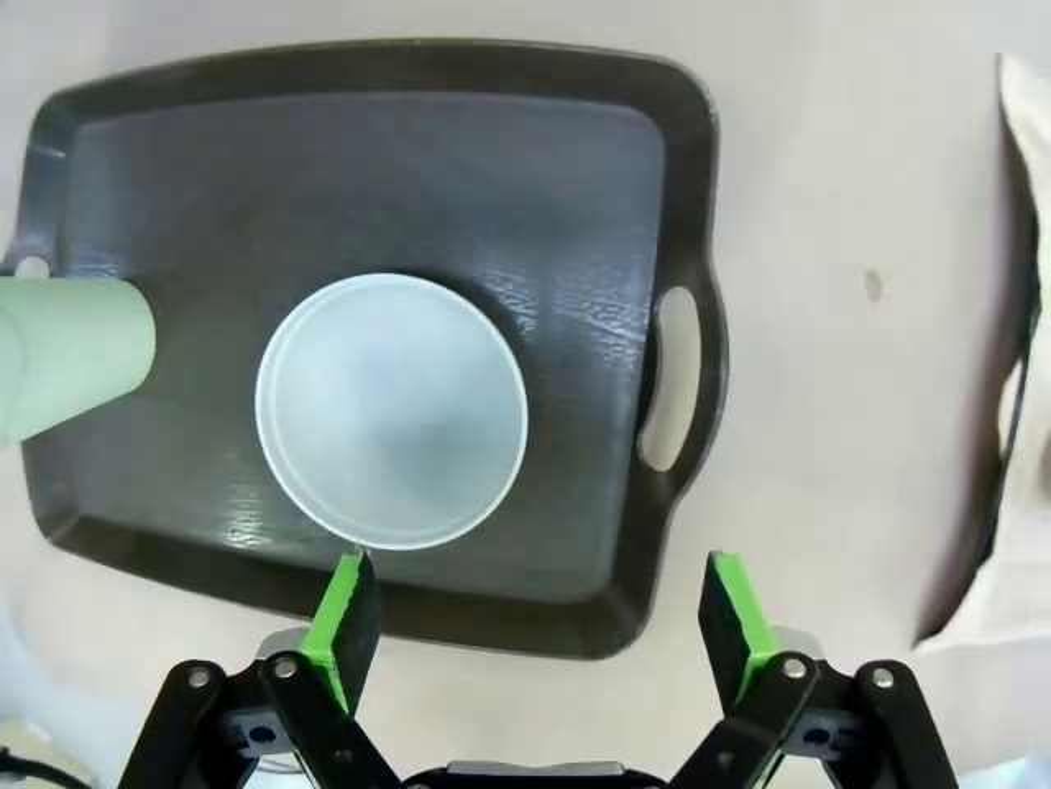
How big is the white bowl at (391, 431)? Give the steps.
True size: about 11.4 cm
Edges: (391, 273), (391, 549)
Apparent size = 549 - 273 = 276 px
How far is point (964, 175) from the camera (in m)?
0.250
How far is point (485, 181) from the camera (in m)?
0.264
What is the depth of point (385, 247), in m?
0.273
